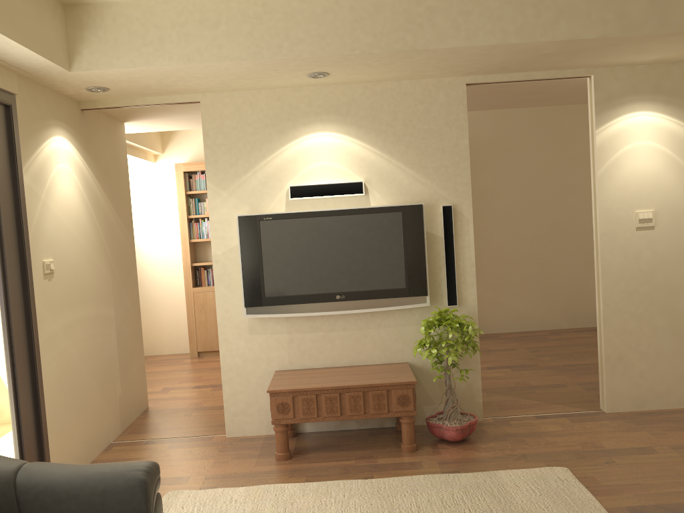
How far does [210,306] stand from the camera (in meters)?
7.44

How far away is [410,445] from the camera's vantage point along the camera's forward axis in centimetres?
402

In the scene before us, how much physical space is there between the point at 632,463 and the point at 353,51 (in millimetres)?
3040

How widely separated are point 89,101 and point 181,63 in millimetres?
1190

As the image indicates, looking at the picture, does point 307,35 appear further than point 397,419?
No

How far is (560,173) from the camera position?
25.1ft

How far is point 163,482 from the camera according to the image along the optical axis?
149 inches

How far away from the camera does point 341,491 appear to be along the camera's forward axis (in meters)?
3.50

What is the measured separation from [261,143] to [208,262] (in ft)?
11.0

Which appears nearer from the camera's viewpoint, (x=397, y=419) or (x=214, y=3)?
(x=214, y=3)

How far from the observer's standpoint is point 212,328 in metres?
7.45

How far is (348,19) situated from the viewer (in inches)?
141

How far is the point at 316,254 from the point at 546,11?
2.17 m

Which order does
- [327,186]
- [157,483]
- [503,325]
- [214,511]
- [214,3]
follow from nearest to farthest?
[157,483], [214,511], [214,3], [327,186], [503,325]

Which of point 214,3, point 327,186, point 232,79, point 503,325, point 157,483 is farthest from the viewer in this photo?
point 503,325

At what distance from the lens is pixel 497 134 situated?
7.62 m

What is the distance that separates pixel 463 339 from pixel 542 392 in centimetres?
130

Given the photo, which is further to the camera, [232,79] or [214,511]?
[232,79]

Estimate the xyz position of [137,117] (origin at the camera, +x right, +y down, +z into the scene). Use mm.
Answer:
(-1760, -1201, 5108)

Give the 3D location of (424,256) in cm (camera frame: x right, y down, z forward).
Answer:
(60, 0, 434)

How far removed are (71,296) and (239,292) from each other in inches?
45.6

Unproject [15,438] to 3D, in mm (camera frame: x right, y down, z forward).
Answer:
(-1859, 1037, 3375)

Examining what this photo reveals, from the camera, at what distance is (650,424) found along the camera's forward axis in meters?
4.24
